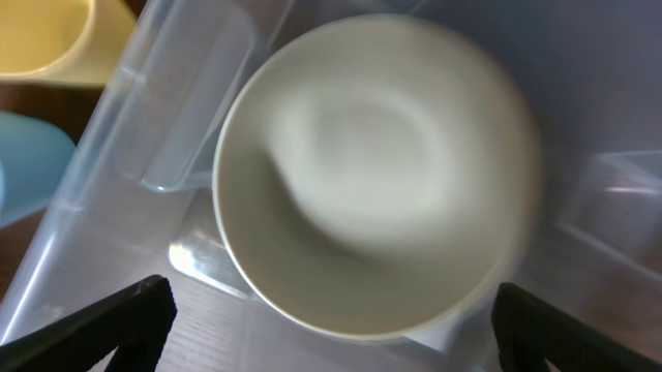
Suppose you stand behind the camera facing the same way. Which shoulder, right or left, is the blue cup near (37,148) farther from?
Right
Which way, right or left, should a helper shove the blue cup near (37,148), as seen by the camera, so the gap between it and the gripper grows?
Left
